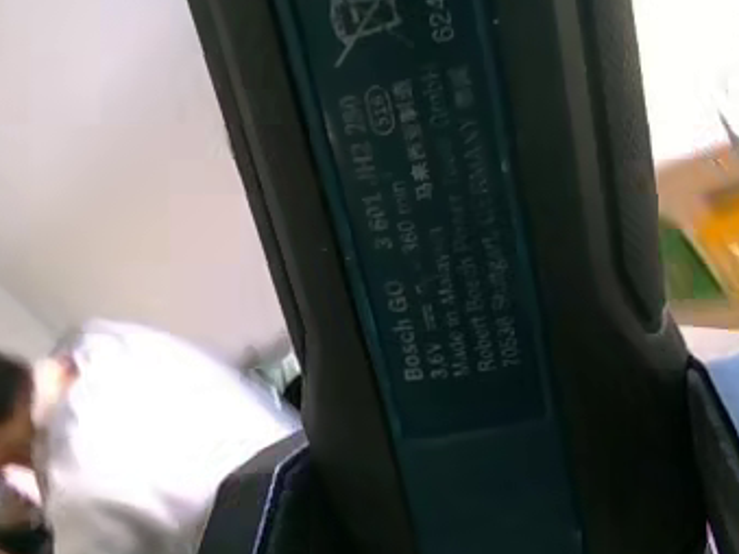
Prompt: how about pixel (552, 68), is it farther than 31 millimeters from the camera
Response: Yes.

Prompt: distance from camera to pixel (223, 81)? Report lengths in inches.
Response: 2.7 inches.

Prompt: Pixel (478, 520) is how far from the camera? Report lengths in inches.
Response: 2.8 inches.

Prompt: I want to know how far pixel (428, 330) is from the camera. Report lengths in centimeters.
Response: 6.6 centimeters.

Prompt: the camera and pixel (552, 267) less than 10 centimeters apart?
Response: Yes.

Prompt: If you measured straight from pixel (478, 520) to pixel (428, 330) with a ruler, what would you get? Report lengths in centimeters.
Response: 1.8 centimeters.

